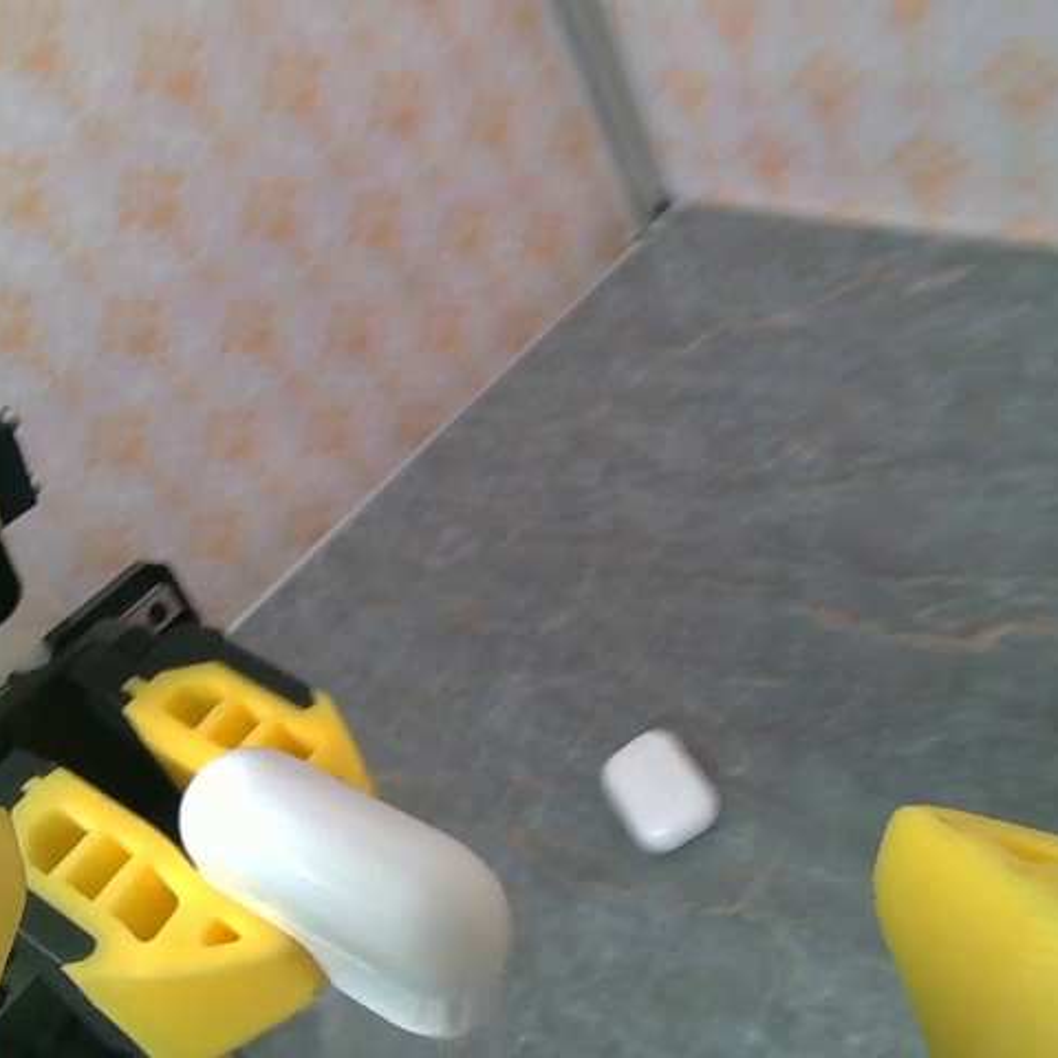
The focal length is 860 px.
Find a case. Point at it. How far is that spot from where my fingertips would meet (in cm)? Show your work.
Where the fingertips would meet: at (448, 845), depth ~ 9.3 cm
Case: at (349, 882), depth ~ 13.3 cm
Forward = object depth - fingertip depth = 13.3 - 9.3 = 4.0 cm
Right of the fingertips ~ -1.5 cm
Down from the fingertips ~ 2.1 cm
Total distance = sqrt(forward**2 + right**2 + down**2) = sqrt(4.0**2 + (-1.5)**2 + 2.1**2) = 4.8 cm
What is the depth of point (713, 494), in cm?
56.6
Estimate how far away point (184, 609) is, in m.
0.224
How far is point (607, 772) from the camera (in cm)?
45.6
